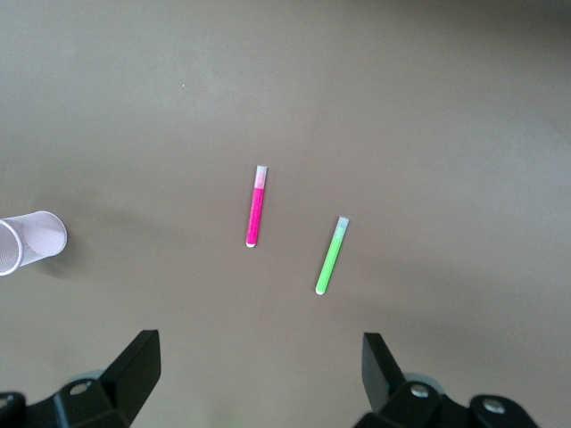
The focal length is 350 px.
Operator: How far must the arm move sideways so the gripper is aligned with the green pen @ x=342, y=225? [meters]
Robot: Right 0.10m.
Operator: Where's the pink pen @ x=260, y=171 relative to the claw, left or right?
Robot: Left.
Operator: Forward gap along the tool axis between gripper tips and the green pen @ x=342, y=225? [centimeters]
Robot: 38cm.
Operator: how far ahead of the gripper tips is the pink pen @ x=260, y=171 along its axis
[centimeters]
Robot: 40cm.
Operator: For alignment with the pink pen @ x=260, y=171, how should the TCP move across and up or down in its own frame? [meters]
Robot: Left 0.03m, up 0.08m.
